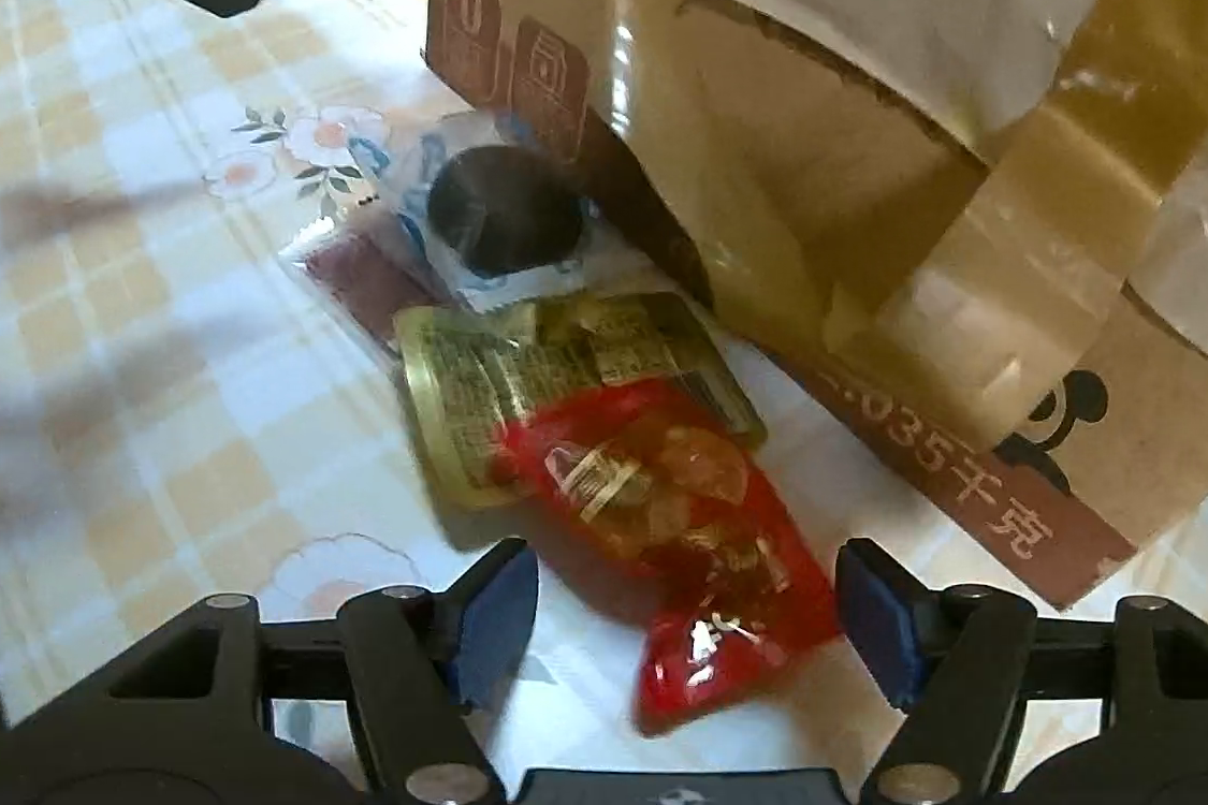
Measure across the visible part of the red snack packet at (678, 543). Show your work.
Actual size ~ 7.3 cm
Endpoints: (600, 387), (750, 687)
Size in pixels = sqrt((750 - 600)**2 + (687 - 387)**2) = 335 px
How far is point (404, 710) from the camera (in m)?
0.07
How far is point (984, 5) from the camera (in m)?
0.13
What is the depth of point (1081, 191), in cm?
12.1
